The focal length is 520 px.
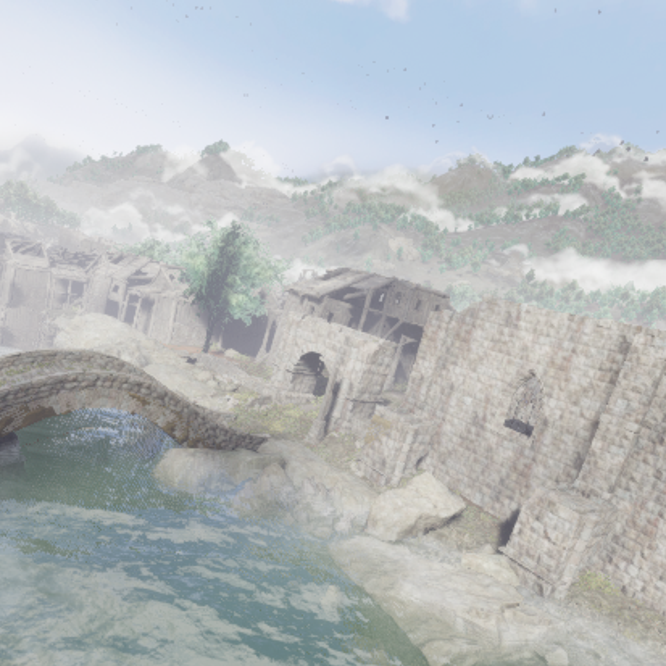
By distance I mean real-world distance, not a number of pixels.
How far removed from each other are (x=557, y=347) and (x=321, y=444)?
43.6 ft

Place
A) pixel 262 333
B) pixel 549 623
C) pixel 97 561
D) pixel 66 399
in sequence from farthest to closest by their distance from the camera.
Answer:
pixel 262 333 → pixel 66 399 → pixel 549 623 → pixel 97 561

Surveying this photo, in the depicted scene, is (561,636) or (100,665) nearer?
(100,665)

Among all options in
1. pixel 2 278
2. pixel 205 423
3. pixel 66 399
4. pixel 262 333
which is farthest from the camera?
pixel 2 278

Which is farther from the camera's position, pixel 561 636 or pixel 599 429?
pixel 599 429

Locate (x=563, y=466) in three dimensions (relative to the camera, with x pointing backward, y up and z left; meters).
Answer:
(-22.72, -5.85, -9.67)

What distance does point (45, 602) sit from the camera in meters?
13.4

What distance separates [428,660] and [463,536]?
786 cm

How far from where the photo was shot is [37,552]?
15.5 metres

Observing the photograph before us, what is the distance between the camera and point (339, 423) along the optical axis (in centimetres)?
3134

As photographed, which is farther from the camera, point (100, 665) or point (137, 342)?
point (137, 342)

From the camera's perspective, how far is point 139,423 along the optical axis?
94.0ft

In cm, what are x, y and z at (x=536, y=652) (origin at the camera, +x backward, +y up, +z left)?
(-1651, -1044, -654)

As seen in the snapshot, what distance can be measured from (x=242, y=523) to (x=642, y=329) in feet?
58.3

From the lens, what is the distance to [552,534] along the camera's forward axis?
1957 cm

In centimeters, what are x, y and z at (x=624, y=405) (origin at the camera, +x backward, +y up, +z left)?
(-2134, -300, -1118)

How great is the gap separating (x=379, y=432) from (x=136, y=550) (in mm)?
13617

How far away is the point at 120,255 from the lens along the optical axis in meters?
69.0

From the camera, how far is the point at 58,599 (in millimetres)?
13688

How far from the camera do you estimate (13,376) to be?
21.3 meters

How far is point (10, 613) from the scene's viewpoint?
12501mm

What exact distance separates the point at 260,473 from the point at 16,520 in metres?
11.2

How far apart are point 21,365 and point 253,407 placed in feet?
50.2
